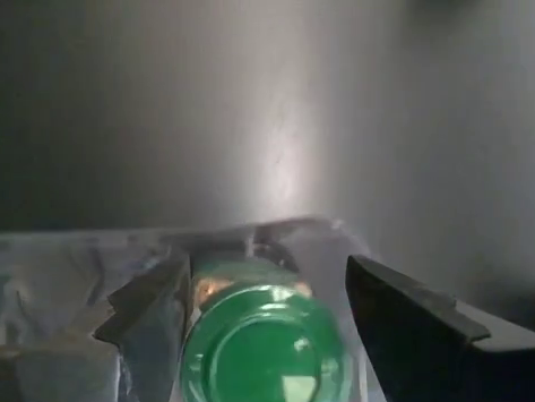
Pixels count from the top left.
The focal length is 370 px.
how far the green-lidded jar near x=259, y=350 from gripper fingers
I estimate 0.025 m.
